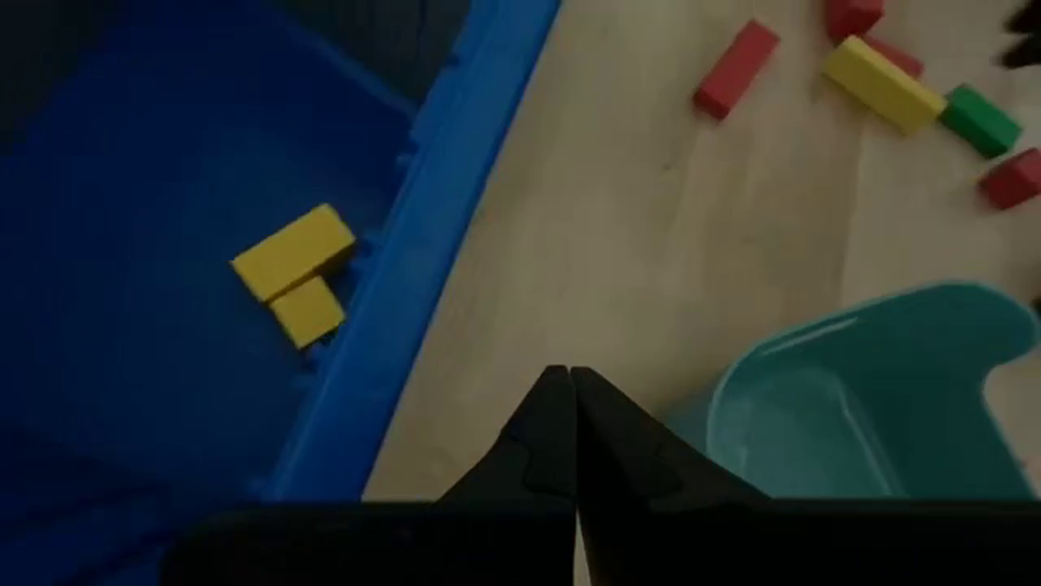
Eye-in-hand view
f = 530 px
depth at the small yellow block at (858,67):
16 in
